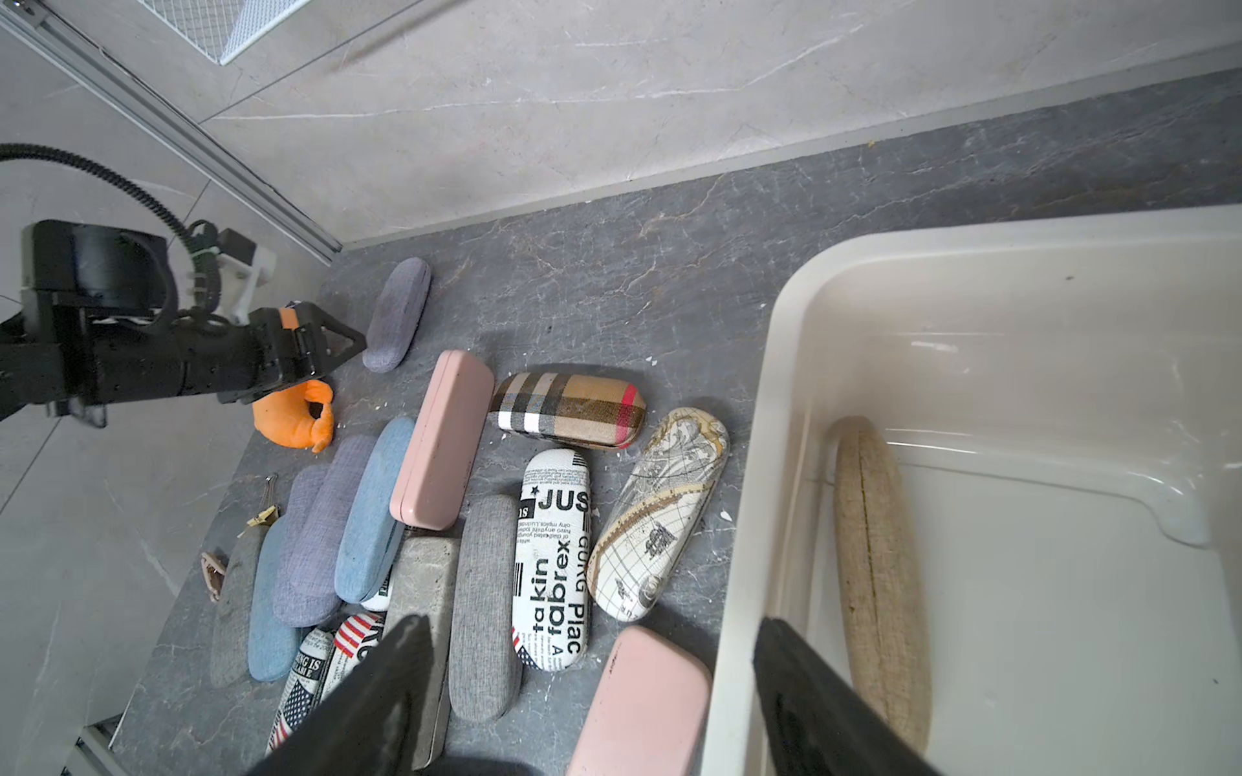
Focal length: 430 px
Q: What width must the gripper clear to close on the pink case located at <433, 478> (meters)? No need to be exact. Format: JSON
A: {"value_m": 0.07}
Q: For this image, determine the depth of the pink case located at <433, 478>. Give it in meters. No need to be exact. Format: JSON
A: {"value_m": 0.40}
